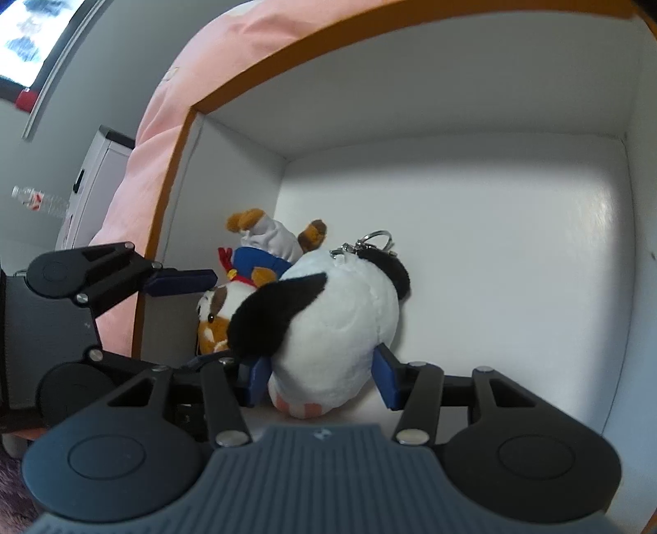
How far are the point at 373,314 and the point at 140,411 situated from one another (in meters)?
0.108

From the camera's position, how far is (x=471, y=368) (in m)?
0.159

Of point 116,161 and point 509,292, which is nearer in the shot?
point 509,292

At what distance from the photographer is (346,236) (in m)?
0.228

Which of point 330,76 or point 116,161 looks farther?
point 116,161

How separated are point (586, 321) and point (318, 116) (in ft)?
0.679

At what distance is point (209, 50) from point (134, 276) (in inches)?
9.45

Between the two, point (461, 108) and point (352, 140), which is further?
point (352, 140)

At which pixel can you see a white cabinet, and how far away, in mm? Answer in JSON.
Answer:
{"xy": [95, 181], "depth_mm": 565}

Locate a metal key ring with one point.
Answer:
(376, 240)

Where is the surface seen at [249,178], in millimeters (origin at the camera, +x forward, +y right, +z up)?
(261, -66, 87)

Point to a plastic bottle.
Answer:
[37, 201]

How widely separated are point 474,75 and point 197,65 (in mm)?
263

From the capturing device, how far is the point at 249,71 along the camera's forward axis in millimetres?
142

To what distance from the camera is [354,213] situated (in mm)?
226

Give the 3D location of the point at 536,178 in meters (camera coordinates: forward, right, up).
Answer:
(0.145, 0.126, 0.058)

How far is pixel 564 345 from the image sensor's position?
0.127 meters

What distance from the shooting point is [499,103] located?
12.5cm

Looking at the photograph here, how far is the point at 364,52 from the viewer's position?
0.377 feet

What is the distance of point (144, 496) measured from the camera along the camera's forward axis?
0.034 metres
